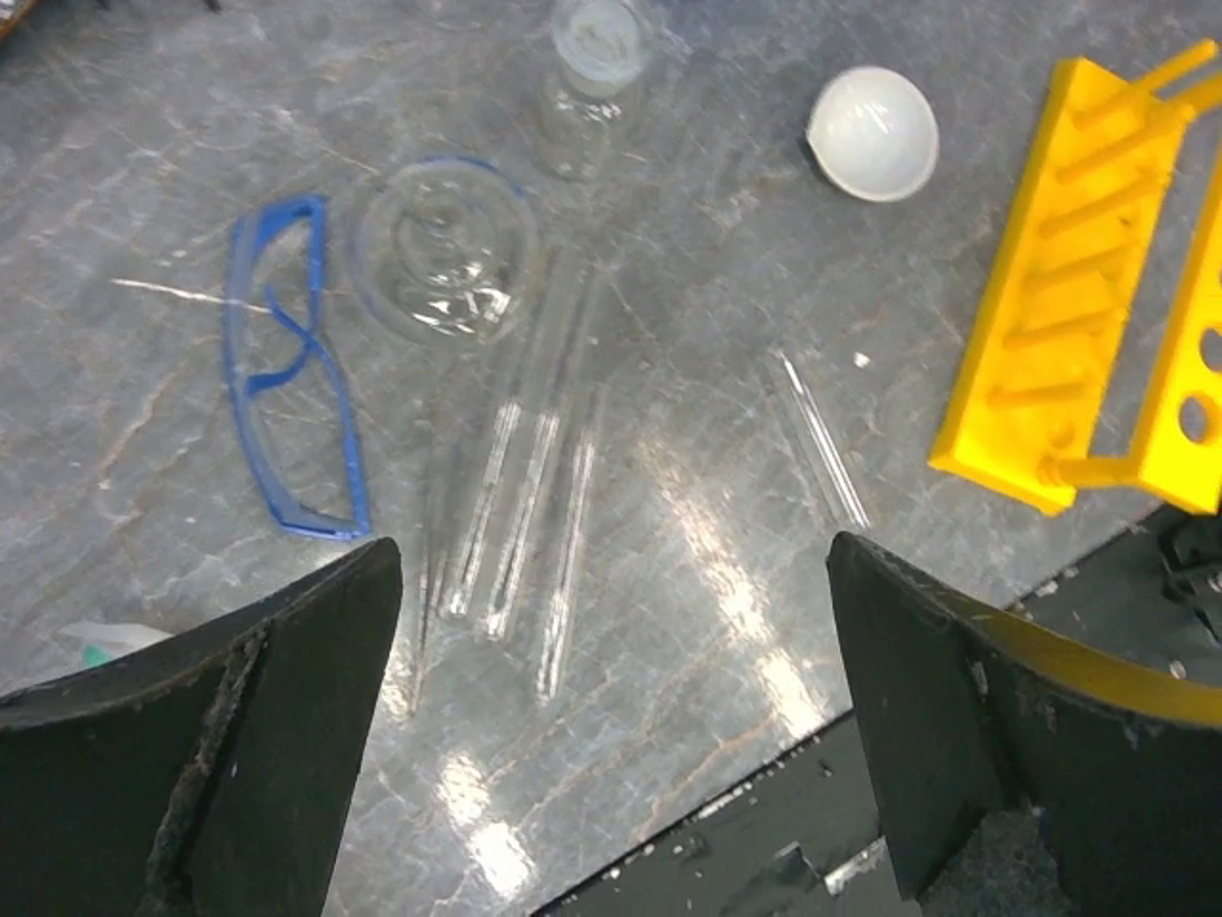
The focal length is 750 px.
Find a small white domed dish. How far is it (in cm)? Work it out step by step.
Location: (871, 132)
Opposite edges: (826, 86), (923, 183)
Size in pixels = √((923 − 826)² + (183 − 86)²) = 137 px
True size ≈ 6.7 cm
Distance from the camera = focal length × true size / size in pixels = 750 × 6.7 / 137 = 36.7 cm
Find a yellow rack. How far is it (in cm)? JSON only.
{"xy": [1016, 434], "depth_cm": 37.5}
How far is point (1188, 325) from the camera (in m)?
0.307
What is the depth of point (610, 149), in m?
0.342
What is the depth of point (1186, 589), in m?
0.401
